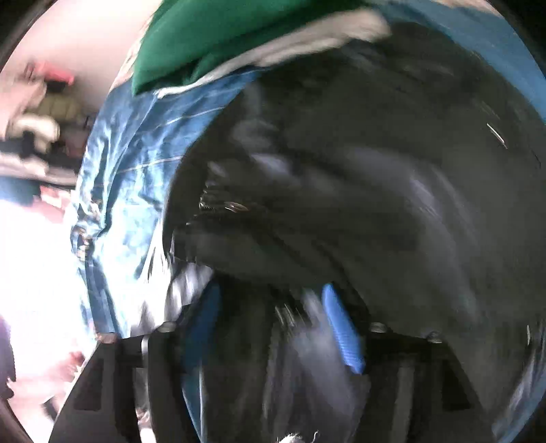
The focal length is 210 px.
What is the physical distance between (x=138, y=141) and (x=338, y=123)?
1.263 feet

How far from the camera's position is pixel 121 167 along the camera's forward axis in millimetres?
357

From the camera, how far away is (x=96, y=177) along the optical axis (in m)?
0.40

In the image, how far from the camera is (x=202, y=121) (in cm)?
27.4

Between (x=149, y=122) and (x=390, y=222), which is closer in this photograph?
(x=390, y=222)

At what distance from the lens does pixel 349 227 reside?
158mm

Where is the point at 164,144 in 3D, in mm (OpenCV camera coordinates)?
(-189, -149, 309)

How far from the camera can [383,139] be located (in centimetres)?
15.9

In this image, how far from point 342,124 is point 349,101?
0.105 ft

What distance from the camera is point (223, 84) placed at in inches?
10.26

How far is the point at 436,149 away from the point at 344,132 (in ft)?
0.33

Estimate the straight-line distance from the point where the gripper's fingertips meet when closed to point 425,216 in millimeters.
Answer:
138

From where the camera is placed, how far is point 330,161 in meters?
0.17

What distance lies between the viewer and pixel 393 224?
15.2 cm

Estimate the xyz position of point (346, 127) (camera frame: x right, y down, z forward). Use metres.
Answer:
(0.066, -0.094, 0.168)

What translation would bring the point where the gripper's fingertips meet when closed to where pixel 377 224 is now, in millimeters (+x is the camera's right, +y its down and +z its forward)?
(81, -41, 25)

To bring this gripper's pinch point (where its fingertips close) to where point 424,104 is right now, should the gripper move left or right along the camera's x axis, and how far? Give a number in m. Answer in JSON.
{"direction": "right", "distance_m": 0.163}

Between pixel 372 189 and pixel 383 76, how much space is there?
0.491ft

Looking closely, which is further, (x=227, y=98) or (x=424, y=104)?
(x=227, y=98)

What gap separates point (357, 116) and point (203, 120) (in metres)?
0.22

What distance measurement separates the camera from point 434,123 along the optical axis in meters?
0.15

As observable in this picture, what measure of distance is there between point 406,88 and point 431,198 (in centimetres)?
13.3

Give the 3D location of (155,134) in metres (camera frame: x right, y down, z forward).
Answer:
(-0.223, -0.179, 0.321)

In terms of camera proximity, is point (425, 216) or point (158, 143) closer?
point (425, 216)
